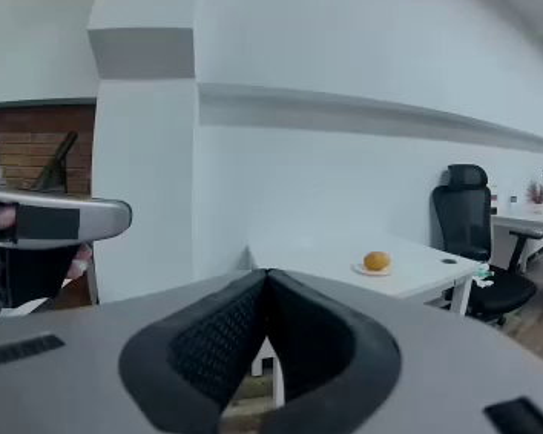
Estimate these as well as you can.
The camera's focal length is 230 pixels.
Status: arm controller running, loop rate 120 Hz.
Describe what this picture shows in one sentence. A wide-angle view past a dark gripper shows a white table with a round orange-brown food item on a white plate, with a black office chair beside it and white walls behind.
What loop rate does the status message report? 120 Hz
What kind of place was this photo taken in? An office-like room
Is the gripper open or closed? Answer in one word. Closed
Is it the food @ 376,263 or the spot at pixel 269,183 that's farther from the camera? the spot at pixel 269,183
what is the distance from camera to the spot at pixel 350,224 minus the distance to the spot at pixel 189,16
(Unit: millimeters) roughly 661 millimetres
